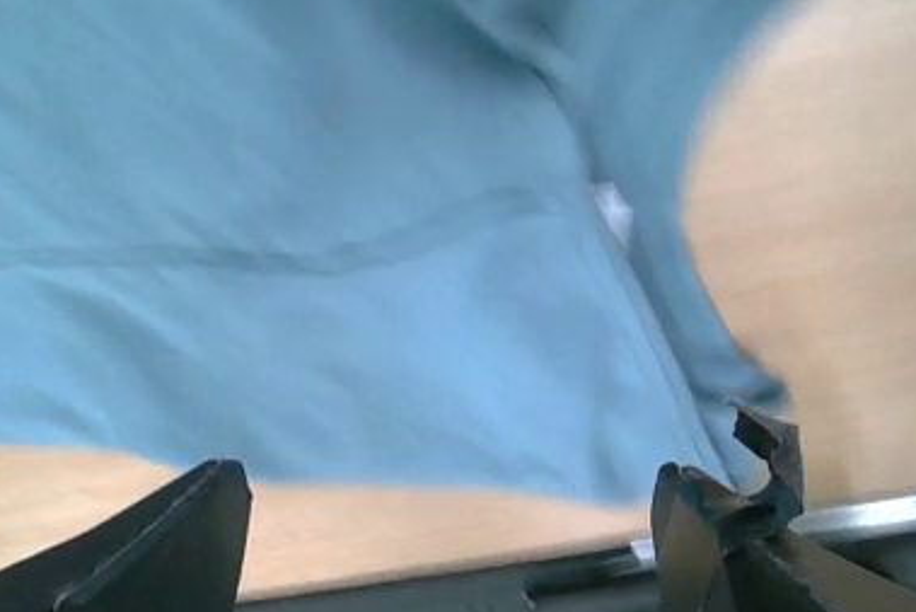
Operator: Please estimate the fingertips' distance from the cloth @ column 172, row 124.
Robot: 14.9cm
